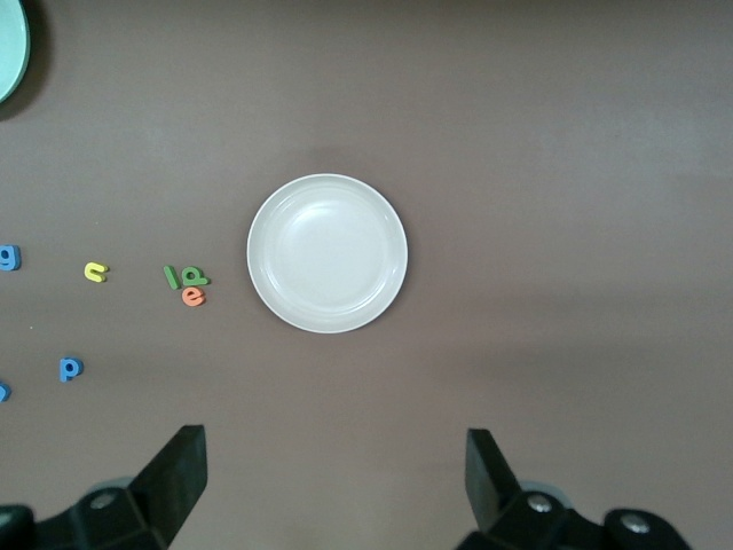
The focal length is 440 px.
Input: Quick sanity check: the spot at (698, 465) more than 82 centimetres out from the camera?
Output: no
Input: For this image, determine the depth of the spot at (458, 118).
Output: 54.4 centimetres
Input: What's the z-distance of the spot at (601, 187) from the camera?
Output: 55.6 centimetres
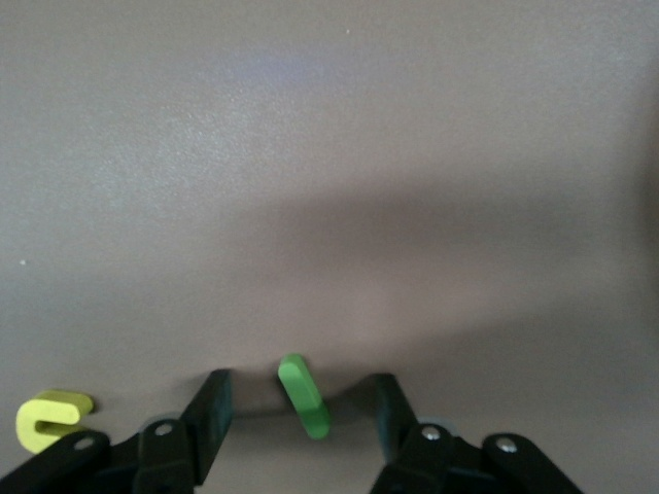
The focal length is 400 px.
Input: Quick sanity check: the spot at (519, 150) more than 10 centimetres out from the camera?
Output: yes
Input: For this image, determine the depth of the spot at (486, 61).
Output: 13.1 centimetres
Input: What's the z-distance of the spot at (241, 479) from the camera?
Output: 16.0 centimetres
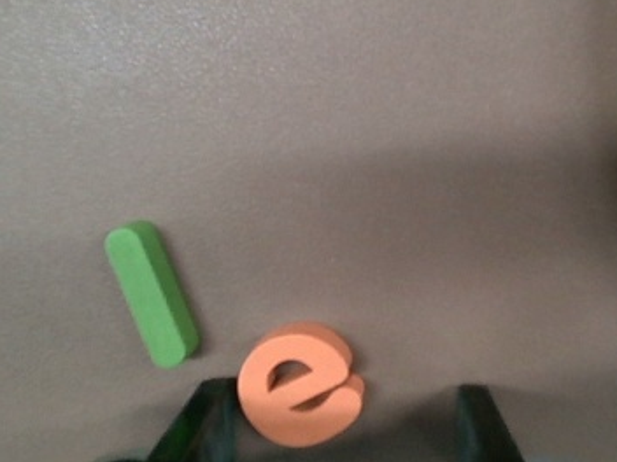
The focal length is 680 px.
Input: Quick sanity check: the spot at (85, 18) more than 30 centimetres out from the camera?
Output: no
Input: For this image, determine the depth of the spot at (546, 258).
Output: 14.4 centimetres
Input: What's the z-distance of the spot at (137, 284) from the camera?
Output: 15.4 centimetres
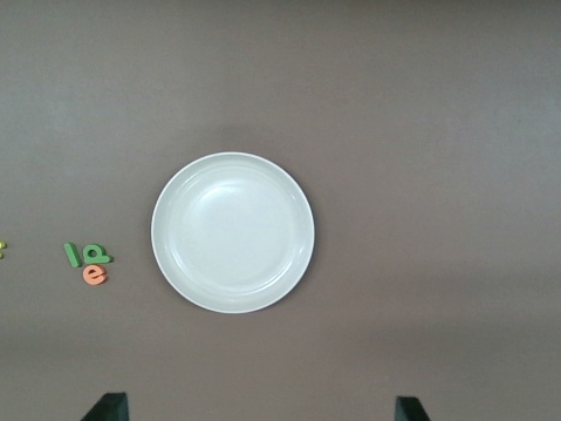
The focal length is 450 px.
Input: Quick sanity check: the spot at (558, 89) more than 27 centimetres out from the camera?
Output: yes
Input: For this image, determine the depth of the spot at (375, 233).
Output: 58.2 centimetres
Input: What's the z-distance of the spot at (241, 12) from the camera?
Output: 56.4 centimetres
